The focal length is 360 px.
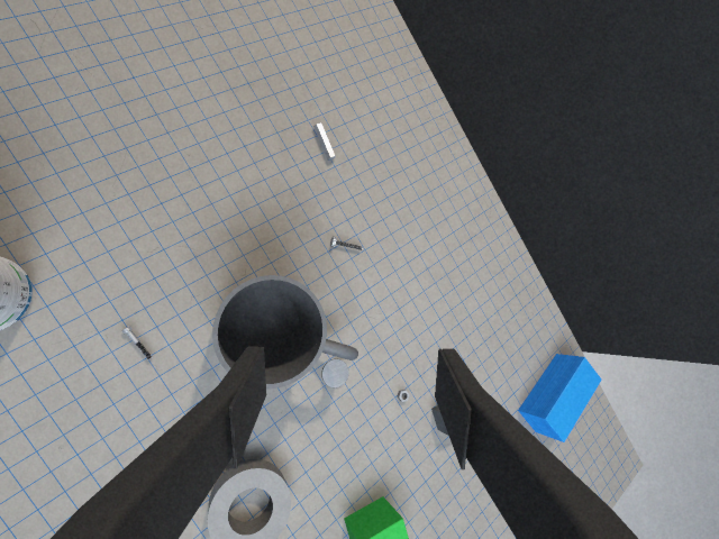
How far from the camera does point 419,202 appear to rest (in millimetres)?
374

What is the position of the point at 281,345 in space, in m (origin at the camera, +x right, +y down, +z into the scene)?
(-0.066, 0.064, 0.303)

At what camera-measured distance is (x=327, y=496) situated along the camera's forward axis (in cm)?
30.6

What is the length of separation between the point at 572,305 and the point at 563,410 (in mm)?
397

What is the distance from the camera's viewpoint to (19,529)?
0.233 meters

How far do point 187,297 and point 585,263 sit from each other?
62.9 centimetres

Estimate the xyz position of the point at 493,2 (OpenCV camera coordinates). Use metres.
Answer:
(0.197, -0.391, 0.528)

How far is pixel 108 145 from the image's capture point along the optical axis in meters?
0.278

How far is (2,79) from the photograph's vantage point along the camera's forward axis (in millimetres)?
259

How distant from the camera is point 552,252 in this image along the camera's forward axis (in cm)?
66.9

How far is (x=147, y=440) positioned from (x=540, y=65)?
645 millimetres

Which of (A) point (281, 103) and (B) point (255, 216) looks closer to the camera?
(B) point (255, 216)

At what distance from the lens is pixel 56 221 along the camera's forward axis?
10.25 inches

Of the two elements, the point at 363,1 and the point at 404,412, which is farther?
the point at 363,1

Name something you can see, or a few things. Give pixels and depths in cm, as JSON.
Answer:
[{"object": "mug", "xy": [275, 328], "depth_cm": 30.3}, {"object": "bolt", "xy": [343, 244], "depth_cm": 33.1}, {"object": "coin", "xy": [335, 373], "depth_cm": 31.9}, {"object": "block", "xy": [560, 396], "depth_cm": 36.4}, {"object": "nut", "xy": [406, 395], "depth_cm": 34.0}]

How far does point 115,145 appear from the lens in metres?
0.280

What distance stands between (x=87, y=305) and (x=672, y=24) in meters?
0.625

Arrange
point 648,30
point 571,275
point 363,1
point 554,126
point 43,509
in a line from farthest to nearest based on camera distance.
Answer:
1. point 571,275
2. point 554,126
3. point 648,30
4. point 363,1
5. point 43,509
